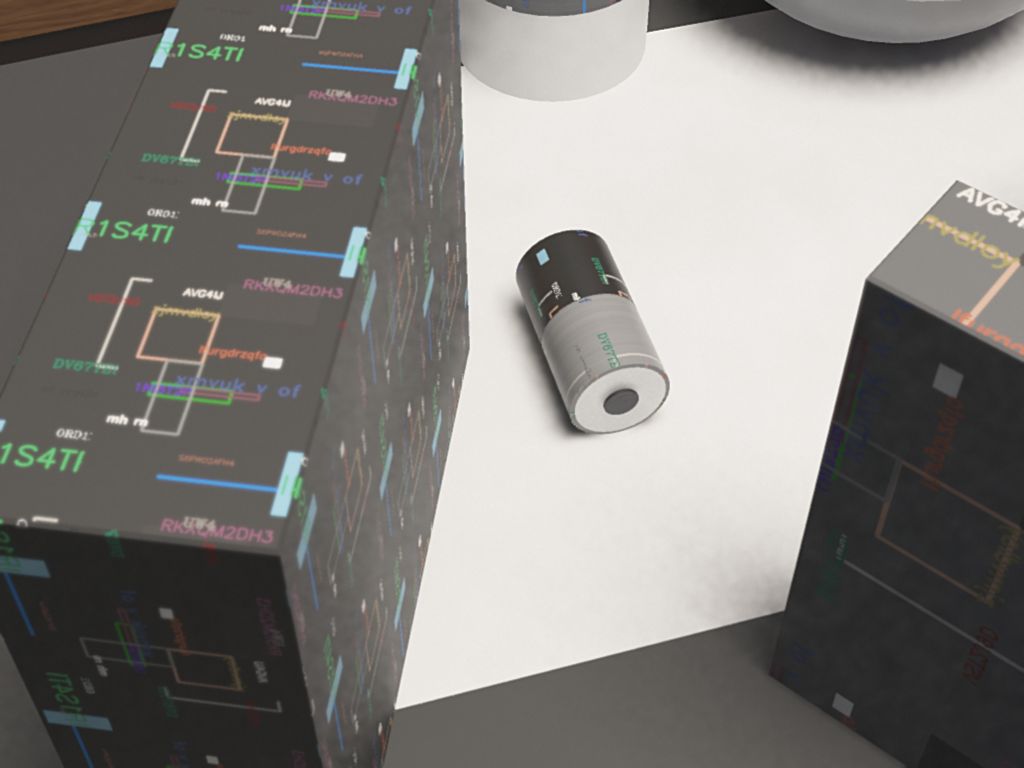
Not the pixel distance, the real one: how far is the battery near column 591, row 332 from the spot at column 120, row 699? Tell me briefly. roughly 0.208 m
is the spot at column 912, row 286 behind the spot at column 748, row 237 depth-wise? No.
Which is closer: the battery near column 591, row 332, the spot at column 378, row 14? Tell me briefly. Should be the spot at column 378, row 14.
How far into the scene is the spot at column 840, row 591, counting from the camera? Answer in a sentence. I'd say 0.398 m.
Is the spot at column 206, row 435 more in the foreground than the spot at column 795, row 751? Yes.
